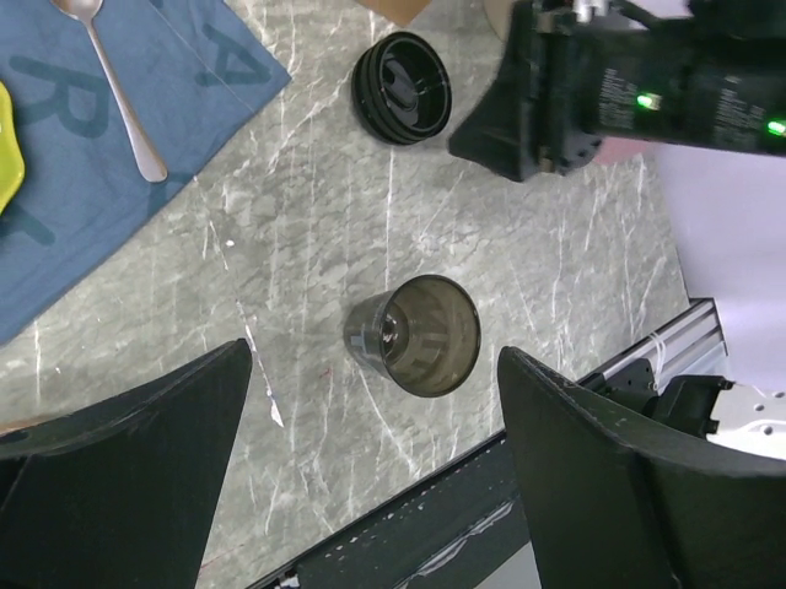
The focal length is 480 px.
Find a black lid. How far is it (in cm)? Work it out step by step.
Position in the image: (402, 97)
Opposite edges: (382, 40), (419, 140)
Apparent span = √((419 − 382)² + (140 − 40)²) = 107 px
Real span ≈ 8.6 cm
Depth = focal length × real span ÷ apparent span = 480 × 8.6 ÷ 107 = 38.6 cm
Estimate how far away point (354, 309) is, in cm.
41.8
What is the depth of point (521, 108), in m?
0.281
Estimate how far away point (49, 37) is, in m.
0.318
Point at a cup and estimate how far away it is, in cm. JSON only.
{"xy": [415, 331], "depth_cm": 42.4}
